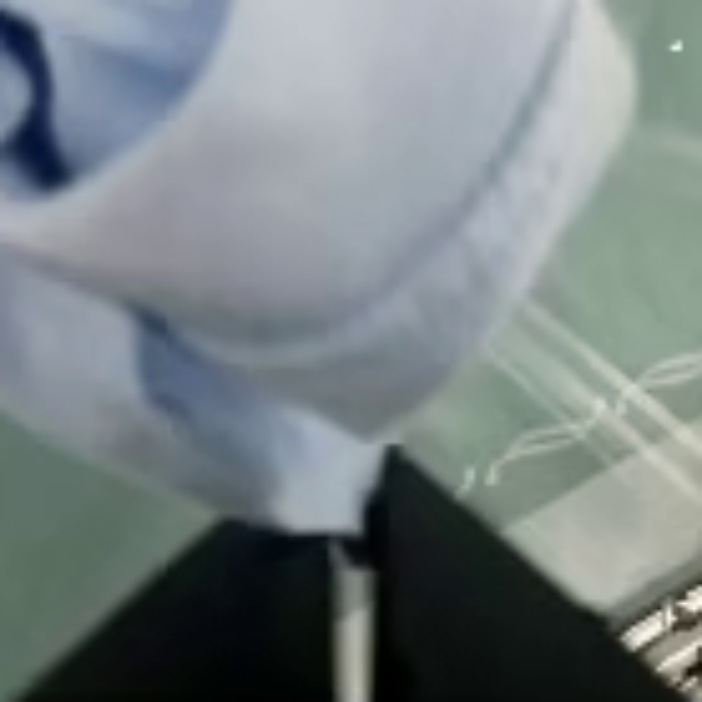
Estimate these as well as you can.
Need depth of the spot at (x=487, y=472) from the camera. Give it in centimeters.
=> Approx. 27.7 centimeters.
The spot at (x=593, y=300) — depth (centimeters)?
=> Approx. 26.7 centimeters.
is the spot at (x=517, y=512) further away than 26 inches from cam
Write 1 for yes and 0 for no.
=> 0
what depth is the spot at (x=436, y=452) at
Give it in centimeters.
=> Approx. 26.7 centimeters.
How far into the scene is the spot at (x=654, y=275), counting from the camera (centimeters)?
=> Approx. 27.2 centimeters.
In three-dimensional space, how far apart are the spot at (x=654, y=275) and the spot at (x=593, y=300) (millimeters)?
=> Approx. 17 millimeters.
